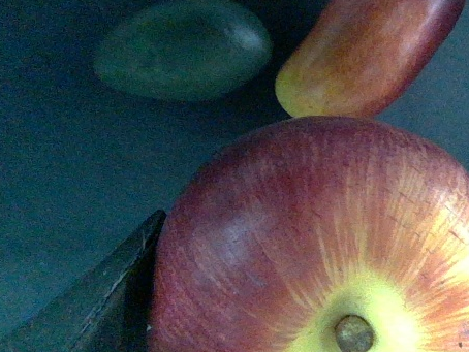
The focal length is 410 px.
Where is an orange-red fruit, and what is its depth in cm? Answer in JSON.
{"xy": [374, 37], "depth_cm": 20.7}
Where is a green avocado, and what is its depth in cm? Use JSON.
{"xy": [183, 49], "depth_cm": 21.4}
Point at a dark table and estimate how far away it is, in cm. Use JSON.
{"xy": [44, 193], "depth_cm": 24.5}
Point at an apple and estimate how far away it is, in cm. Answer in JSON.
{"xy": [322, 182], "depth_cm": 6.6}
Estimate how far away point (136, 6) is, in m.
0.26
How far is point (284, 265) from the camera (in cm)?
6.3
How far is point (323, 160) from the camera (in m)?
0.07
